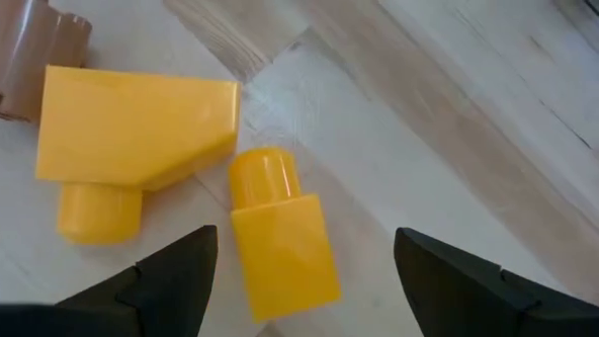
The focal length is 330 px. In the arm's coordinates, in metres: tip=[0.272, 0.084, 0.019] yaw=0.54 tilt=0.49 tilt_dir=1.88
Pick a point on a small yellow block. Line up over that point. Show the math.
Small yellow block: at (281, 235)
Where the gripper would land: (305, 238)
Error right in the image ≈ -0.008 m
Error up in the image ≈ 0.002 m
Image right, in the arm's axes = (cos(yaw), sin(yaw)) = (cos(0.54), sin(0.54)) = (0.858, 0.514)
Image up, in the arm's axes = (-sin(yaw), cos(yaw)) = (-0.514, 0.858)
Move = error right × image right + error up × image up = -0.008 × (0.858, 0.514) + 0.002 × (-0.514, 0.858) = (-0.008, -0.002) m
Target = tip + move = (0.272, 0.084) + (-0.008, -0.002) = (0.264, 0.082) m
Length of the move = √((-0.008)² + (-0.002)²) = 0.008 m
Lined up to begin with (within 0.02 m)? 0.008 < 0.02, so yes
